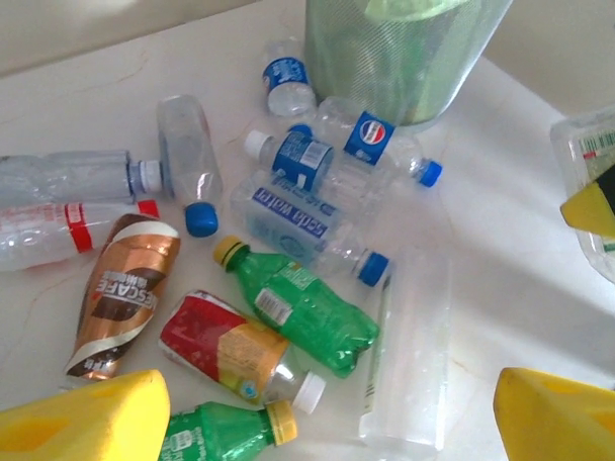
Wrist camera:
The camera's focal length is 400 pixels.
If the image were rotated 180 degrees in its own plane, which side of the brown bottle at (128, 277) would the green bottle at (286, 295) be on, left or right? left
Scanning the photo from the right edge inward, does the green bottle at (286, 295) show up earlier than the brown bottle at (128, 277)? yes
